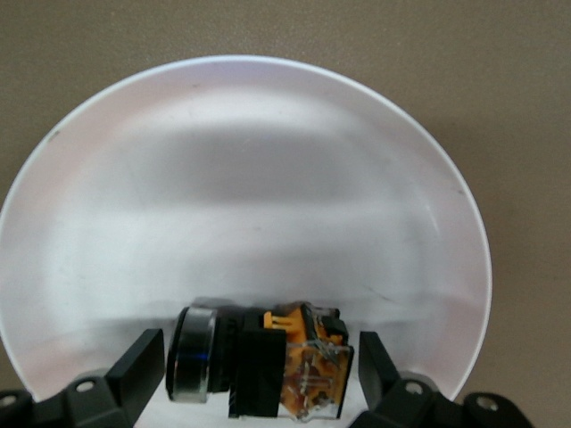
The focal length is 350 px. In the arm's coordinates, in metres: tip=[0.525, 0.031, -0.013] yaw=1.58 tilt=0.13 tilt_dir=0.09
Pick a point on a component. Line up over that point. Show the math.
Component: pixel (282, 358)
Where the gripper would land: (264, 340)
Offset right in the image ≈ 0.008 m
Offset up in the image ≈ 0.016 m (measured in the arm's xy plane; from this camera angle, the point appears below the landing spot)
Image right, in the arm's axes = (cos(yaw), sin(yaw)) = (cos(1.58), sin(1.58)) = (-0.009, 1.000)
Image up, in the arm's axes = (-sin(yaw), cos(yaw)) = (-1.000, -0.009)
Move = offset right × image right + offset up × image up = 0.008 × (-0.009, 1.000) + 0.016 × (-1.000, -0.009) = (-0.016, 0.008) m
Goal = tip + move = (0.525, 0.031) + (-0.016, 0.008) = (0.509, 0.039) m
Length of the move = √((-0.016)² + 0.008²) = 0.018 m
Already lined up (within 0.02 m)? 0.018 < 0.02, so yes
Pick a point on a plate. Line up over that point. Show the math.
Plate: pixel (241, 180)
Where the gripper would land: (264, 340)
Offset right in the image ≈ -0.007 m
Offset up in the image ≈ 0.078 m
Image right, in the arm's axes = (cos(yaw), sin(yaw)) = (cos(1.58), sin(1.58)) = (-0.009, 1.000)
Image up, in the arm's axes = (-sin(yaw), cos(yaw)) = (-1.000, -0.009)
Move = offset right × image right + offset up × image up = -0.007 × (-0.009, 1.000) + 0.078 × (-1.000, -0.009) = (-0.078, -0.008) m
Goal = tip + move = (0.525, 0.031) + (-0.078, -0.008) = (0.447, 0.023) m
Length of the move = √((-0.078)² + (-0.008)²) = 0.078 m
Already lined up (within 0.02 m)? 0.078 ≥ 0.02, so no
